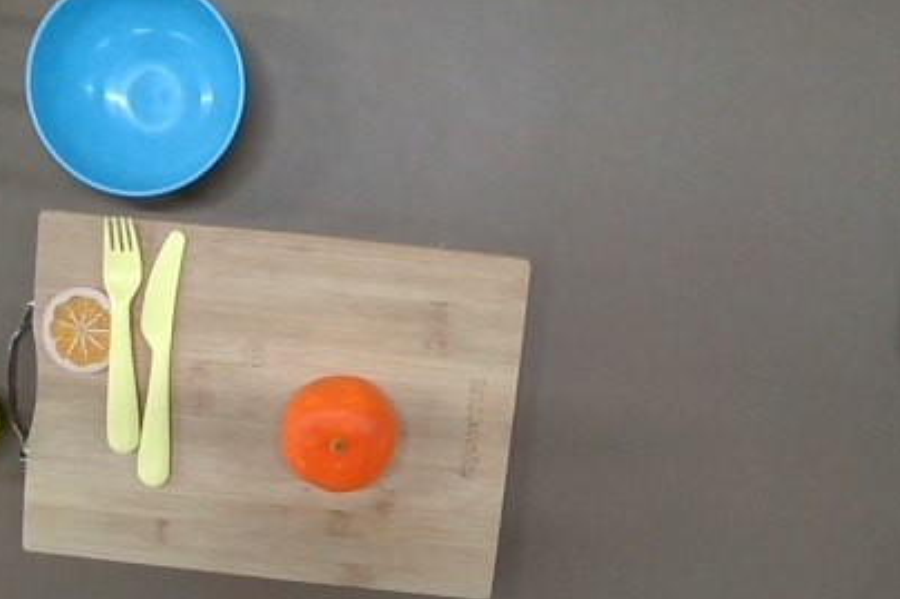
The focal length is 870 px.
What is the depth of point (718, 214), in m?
0.57
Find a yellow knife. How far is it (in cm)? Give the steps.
Pixel: (157, 323)
Endpoints: (150, 484), (165, 240)
Apparent size = √((165 - 150)² + (484 - 240)²) = 244 px
True size ≈ 16.6 cm
Distance from the camera = focal length · true size / apparent size = 870 · 16.6 / 244 = 59.2 cm
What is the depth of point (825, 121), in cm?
56.7
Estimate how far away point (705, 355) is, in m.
0.58
